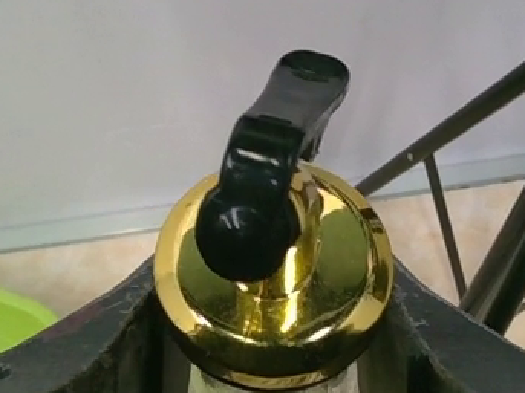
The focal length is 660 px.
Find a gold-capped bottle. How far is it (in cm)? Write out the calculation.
Location: (274, 260)
Endpoints: (156, 283), (392, 283)
Size in the image = 392 - 156 = 236 px
Actual size ≈ 3.7 cm
Distance from the camera = focal length * actual size / size in the image = 660 * 3.7 / 236 = 10.3 cm
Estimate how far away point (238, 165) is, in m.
0.092
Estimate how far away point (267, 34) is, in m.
0.465
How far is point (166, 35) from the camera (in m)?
0.449
